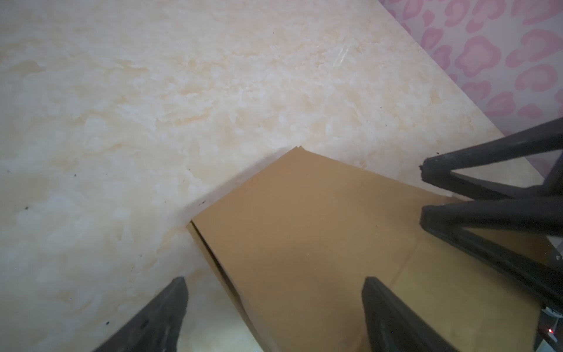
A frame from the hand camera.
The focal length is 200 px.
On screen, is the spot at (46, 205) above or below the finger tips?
above
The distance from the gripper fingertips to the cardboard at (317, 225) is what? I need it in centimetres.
8.1 centimetres
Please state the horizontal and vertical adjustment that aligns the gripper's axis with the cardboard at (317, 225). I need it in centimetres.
3.6 centimetres to the right / 2.3 centimetres down
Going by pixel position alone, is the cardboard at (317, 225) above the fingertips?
yes
